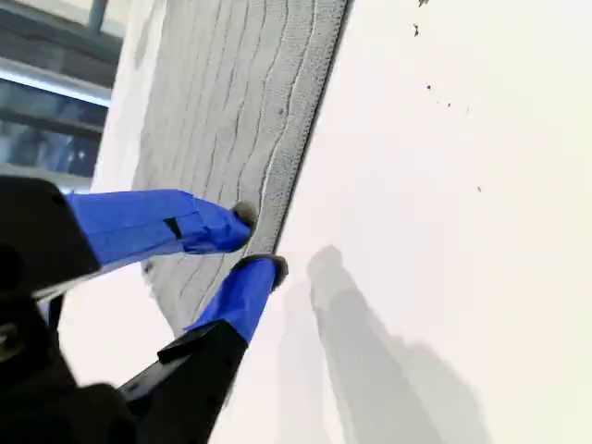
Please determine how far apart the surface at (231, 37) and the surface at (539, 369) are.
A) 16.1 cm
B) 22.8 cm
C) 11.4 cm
B) 22.8 cm
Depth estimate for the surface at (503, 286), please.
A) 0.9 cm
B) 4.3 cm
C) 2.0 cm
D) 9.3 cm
D) 9.3 cm
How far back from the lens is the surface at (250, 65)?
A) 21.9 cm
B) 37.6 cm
A) 21.9 cm
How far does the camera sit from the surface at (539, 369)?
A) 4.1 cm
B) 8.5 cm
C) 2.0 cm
B) 8.5 cm
